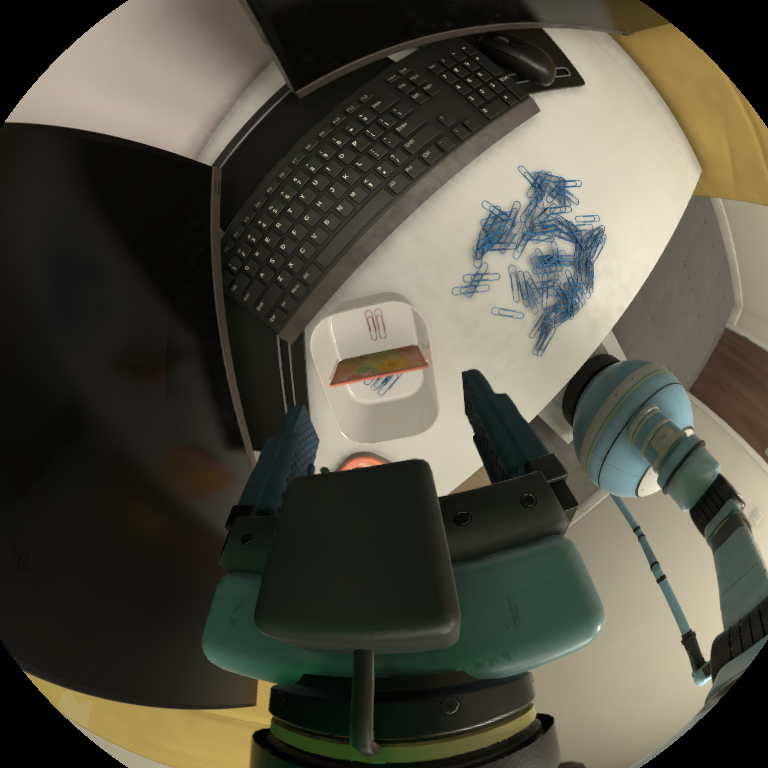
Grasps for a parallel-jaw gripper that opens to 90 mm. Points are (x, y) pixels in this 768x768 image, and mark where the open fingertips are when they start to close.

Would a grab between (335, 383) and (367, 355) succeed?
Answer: No

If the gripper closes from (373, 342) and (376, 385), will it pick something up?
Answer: Yes

